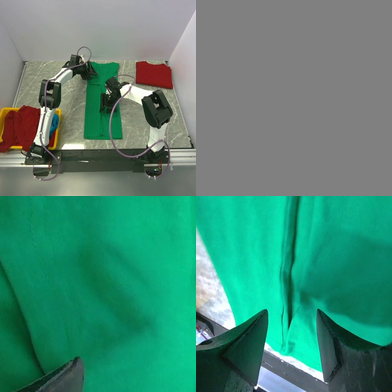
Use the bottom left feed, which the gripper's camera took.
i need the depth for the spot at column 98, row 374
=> 16.7 cm
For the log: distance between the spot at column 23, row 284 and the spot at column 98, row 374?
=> 6.1 cm
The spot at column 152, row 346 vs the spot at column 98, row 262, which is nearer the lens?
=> the spot at column 98, row 262
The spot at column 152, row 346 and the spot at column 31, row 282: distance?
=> 8.0 cm
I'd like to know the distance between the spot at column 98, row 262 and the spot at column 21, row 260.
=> 3.5 cm
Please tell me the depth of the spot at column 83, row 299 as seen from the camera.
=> 15.5 cm
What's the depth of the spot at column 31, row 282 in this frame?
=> 14.1 cm
